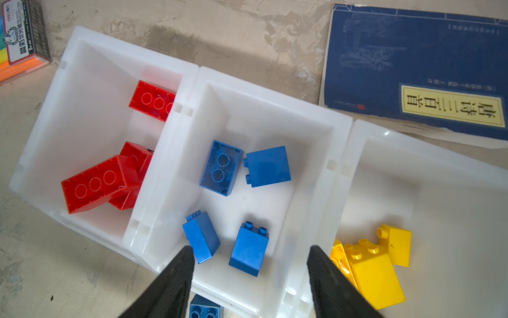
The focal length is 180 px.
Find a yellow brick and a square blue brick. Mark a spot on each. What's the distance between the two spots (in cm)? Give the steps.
Yellow brick: pixel (371, 265), depth ≈ 15.8 cm
Square blue brick: pixel (198, 228), depth ≈ 17.6 cm
Gap across the image ≈ 16.0 cm
Depth gap = 17.6 − 15.8 = 1.8 cm
Distance = √(gap across the image² + depth gap²) = √(16.0² + 1.8²) = 16.1 cm
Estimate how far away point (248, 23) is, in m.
0.23
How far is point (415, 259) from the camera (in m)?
0.17
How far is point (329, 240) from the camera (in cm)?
12.1
